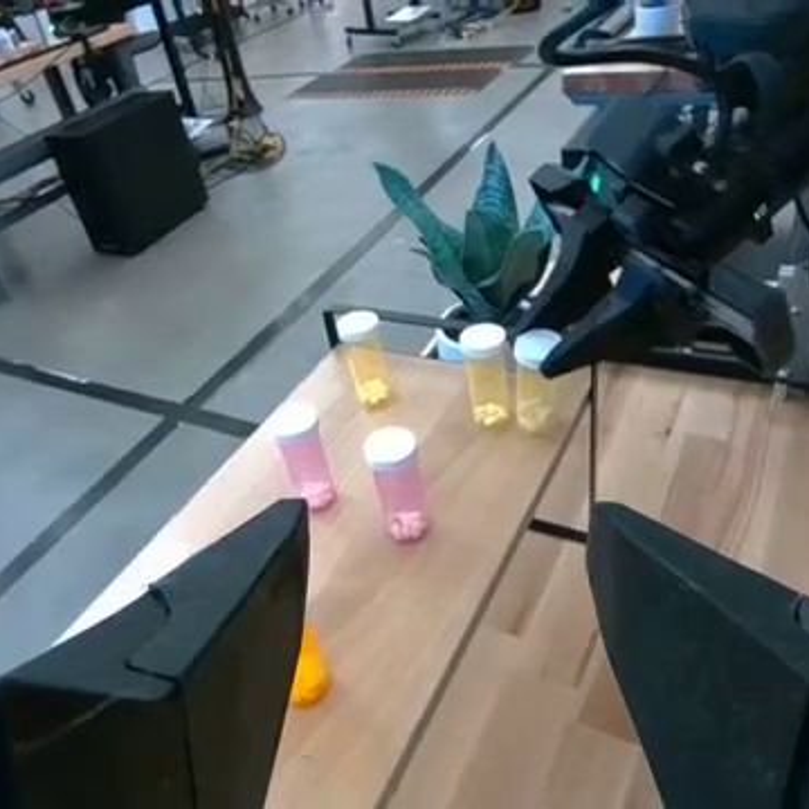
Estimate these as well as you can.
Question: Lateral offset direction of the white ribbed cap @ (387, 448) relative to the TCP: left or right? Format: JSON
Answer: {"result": "left"}

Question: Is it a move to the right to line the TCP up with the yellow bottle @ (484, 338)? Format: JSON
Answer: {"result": true}

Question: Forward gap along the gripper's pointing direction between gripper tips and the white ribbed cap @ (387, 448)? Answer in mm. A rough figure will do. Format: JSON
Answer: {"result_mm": 238}

